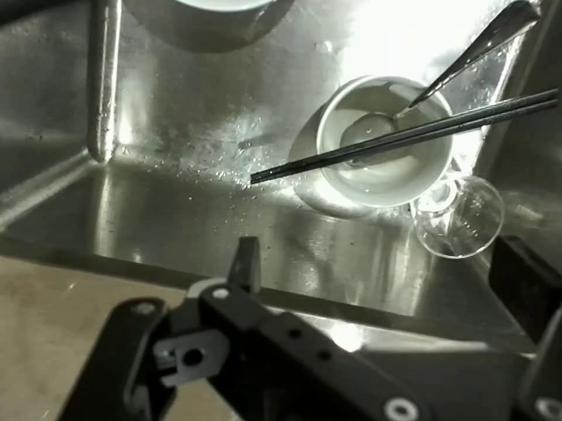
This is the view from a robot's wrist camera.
As for the point at x=511, y=286 and the spoon @ x=465, y=62, the farther away is the spoon @ x=465, y=62.
In this image, the depth of the point at x=547, y=205 is roughly 12.6 inches.
The camera is separated from the white bowl @ x=382, y=190 by 14.3 inches.
Measured from the camera, the farther of the point at x=342, y=378 and the point at x=46, y=233 is the point at x=46, y=233.
The range from the camera to the point at x=446, y=255 is 15.0 inches.
The point at x=425, y=375 is at a depth of 3.4 inches.
